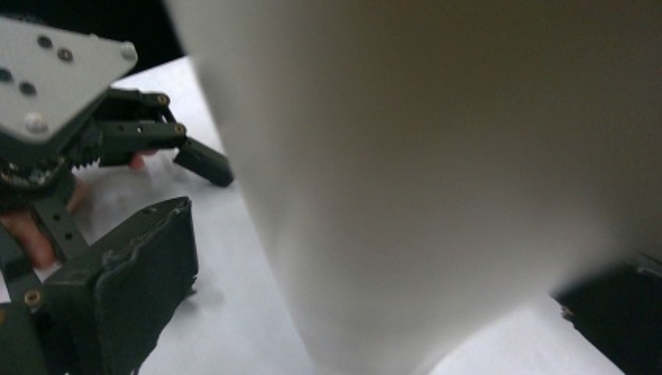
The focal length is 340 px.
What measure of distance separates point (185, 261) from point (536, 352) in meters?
0.175

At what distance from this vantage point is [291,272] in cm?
20.1

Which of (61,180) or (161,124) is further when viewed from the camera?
(161,124)

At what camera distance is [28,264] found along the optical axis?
5.60 inches

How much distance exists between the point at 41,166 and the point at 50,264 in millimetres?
45

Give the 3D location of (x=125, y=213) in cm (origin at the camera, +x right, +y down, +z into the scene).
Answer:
(-14.3, 1.8, 23.5)

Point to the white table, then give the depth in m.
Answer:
[227,311], 0.191 m

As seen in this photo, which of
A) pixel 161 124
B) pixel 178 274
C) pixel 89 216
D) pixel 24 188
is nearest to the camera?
pixel 178 274

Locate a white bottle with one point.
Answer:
(436, 180)

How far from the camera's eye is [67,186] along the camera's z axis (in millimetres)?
168

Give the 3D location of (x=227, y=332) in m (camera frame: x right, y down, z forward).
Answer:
(-0.056, 0.079, 0.184)

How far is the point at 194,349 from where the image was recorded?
0.180 meters

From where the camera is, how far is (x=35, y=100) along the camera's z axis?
0.400 ft

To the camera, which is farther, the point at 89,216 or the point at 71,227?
the point at 89,216

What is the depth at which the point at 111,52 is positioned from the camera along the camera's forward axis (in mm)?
145

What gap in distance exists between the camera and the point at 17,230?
151mm

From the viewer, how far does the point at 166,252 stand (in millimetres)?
71

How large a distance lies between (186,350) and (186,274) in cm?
12.9

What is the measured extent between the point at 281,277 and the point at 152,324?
13.7cm
